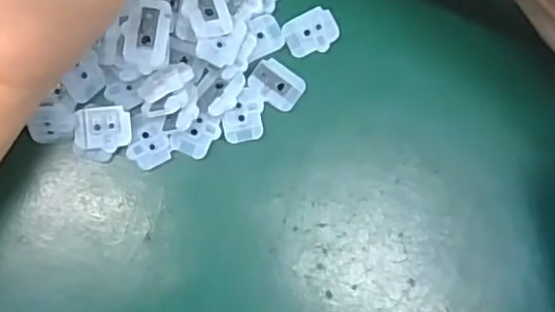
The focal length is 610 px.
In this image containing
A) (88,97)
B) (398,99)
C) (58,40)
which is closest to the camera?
(58,40)

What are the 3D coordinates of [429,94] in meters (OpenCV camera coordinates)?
(0.062, -0.026, 0.261)

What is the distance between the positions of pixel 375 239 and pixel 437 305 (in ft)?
0.120

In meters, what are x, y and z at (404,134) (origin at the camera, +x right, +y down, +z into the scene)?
(0.052, -0.009, 0.258)

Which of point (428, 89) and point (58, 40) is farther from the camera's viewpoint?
point (428, 89)

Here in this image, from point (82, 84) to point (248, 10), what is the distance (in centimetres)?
7.2

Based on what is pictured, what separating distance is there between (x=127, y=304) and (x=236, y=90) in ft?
0.307

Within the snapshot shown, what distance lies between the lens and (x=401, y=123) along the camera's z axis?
0.259 m

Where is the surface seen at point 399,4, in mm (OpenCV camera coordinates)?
(51, -64, 263)

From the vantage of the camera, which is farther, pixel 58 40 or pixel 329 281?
pixel 329 281

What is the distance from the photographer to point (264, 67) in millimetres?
249

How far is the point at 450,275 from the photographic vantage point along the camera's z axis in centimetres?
25.9

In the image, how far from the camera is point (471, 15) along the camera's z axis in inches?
10.42

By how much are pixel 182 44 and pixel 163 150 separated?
0.043 meters

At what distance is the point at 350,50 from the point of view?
0.259 metres

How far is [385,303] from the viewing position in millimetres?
251

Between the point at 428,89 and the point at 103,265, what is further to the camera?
the point at 428,89

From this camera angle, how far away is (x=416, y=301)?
0.254 metres

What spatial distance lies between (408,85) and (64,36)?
0.467ft

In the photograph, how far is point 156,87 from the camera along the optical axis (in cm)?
22.7

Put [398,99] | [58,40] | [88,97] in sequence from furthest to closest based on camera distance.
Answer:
[398,99], [88,97], [58,40]

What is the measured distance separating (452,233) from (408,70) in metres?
0.070

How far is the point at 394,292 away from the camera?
0.828 ft
